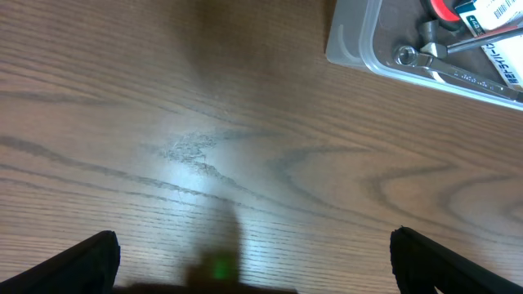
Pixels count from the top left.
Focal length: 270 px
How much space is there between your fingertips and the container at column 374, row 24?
The fingertips are 14.3 centimetres from the container at column 374, row 24.
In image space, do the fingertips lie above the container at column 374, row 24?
No.
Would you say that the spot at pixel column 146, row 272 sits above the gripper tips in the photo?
No.
